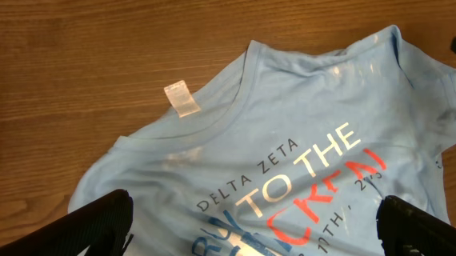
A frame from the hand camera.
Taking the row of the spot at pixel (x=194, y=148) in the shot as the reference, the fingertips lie below it.
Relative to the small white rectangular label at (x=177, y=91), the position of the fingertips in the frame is lower.
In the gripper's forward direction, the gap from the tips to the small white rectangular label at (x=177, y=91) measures 23 centimetres.
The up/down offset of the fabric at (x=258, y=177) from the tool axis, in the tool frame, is 14 centimetres down.
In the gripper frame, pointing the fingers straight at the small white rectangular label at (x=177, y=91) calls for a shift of 10 centimetres left and 5 centimetres down.
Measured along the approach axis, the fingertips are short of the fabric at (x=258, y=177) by 18 centimetres.
